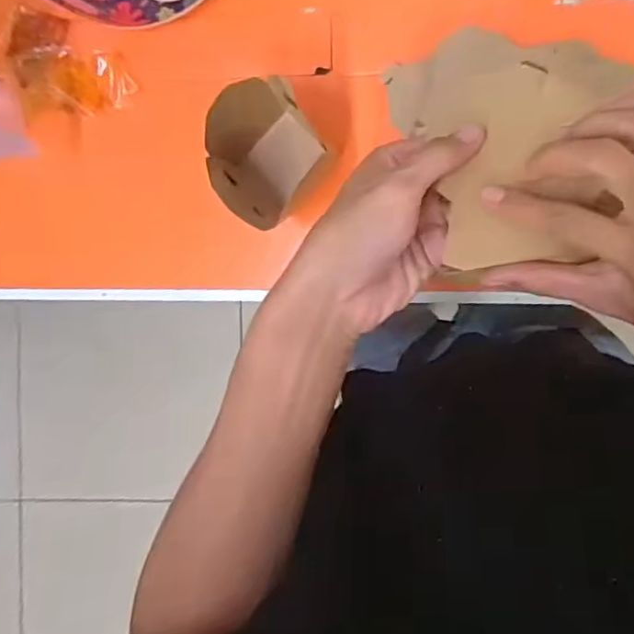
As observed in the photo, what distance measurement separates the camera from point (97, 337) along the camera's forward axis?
1.803 m

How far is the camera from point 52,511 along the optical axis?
177.1cm

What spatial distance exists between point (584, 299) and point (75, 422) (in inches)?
67.66

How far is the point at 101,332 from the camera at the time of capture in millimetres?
1804

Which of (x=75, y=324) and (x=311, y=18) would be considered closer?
(x=311, y=18)

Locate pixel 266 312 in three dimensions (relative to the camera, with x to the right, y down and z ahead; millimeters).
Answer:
(-25, -6, 344)

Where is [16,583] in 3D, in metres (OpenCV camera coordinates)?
(-0.706, 0.622, 1.735)

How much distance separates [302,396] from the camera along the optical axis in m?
0.348

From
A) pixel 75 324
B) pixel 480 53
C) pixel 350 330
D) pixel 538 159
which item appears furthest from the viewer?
pixel 75 324

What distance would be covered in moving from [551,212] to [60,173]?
0.633 m

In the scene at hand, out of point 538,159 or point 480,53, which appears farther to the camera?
point 480,53

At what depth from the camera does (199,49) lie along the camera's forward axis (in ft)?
2.360

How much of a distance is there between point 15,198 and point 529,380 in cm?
63.2

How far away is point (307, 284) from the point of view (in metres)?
0.325

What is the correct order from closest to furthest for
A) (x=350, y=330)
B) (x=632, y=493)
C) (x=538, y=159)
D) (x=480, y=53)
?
(x=538, y=159), (x=350, y=330), (x=632, y=493), (x=480, y=53)

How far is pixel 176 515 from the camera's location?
0.387m

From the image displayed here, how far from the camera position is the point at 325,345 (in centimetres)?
33.4

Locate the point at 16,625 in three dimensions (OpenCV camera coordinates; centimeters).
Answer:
(-69.1, 71.1, 171.9)

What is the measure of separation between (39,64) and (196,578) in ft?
1.939

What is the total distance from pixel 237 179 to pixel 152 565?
1.236 feet

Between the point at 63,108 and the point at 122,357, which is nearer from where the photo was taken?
the point at 63,108

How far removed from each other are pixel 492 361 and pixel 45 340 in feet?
4.784

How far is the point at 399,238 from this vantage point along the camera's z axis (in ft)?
1.022
